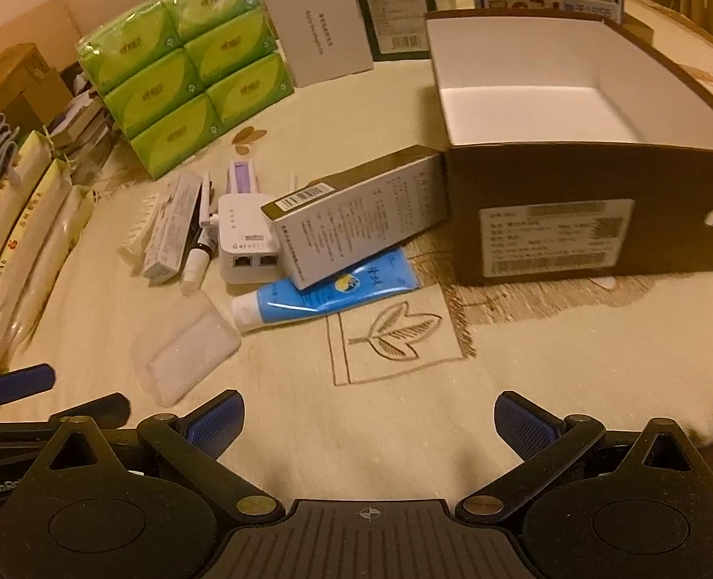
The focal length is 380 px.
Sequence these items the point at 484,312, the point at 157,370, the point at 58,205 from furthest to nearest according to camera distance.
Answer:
the point at 58,205 > the point at 157,370 > the point at 484,312

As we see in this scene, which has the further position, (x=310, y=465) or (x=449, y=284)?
(x=449, y=284)

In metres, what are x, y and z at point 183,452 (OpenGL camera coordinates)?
(-0.037, -0.035, -0.072)

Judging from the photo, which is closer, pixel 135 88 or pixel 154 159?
pixel 135 88

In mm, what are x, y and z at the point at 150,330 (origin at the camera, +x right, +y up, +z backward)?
(-193, -37, -326)

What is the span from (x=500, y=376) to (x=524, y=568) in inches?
7.91

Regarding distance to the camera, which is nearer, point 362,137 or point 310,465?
point 310,465

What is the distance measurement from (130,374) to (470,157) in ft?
1.05

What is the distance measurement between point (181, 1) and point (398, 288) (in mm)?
488

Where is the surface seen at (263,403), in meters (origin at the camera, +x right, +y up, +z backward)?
(-0.065, -0.079, -0.256)

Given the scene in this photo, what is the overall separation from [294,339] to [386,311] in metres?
0.07

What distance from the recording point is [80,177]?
1.877ft

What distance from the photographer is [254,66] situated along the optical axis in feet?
1.66

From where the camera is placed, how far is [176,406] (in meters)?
0.27

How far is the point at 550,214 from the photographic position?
8.19 inches

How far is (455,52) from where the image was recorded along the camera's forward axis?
0.42 meters

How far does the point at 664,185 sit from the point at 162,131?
1.910 ft

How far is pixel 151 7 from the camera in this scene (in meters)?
0.36

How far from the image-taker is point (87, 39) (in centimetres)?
34.6

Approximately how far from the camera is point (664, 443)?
6.4 centimetres

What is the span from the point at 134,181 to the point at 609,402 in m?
0.68

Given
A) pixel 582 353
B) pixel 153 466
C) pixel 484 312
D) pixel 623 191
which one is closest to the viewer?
pixel 153 466

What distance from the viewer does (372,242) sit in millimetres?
291
